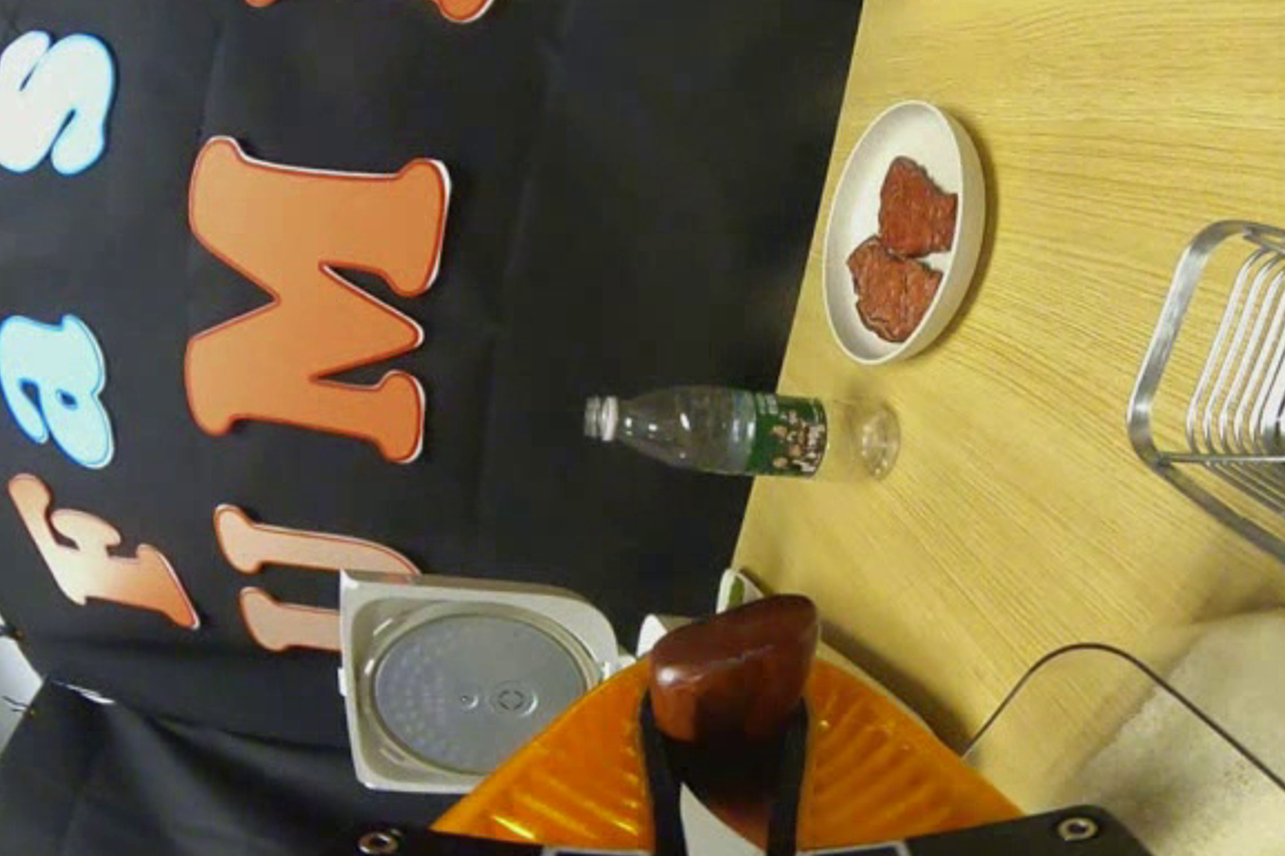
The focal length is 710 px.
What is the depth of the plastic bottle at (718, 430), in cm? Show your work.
Real size ≈ 22.0 cm
Edge pixels: (584, 418), (897, 446)
Size in pixels = √((897 - 584)² + (446 - 418)²) = 314 px
Distance = focal length · real size / size in pixels = 710 · 22.0 / 314 = 49.7 cm
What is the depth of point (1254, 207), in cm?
22.6
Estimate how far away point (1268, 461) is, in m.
0.202
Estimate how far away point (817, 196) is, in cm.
75.7
